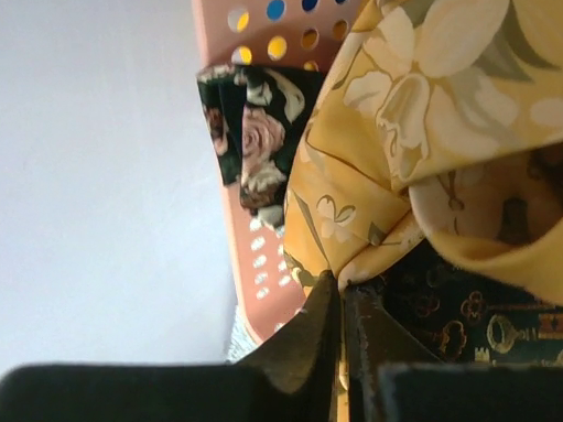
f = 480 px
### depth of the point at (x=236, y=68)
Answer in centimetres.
16.5 centimetres from the camera.

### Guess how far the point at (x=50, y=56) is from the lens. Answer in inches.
I'd say 8.5 inches.

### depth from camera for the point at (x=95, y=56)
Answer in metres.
0.228 metres.

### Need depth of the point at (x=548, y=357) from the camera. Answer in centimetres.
I'd estimate 12.4 centimetres.

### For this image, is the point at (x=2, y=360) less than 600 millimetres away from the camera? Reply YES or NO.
YES

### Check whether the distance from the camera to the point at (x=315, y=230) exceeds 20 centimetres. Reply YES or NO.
NO

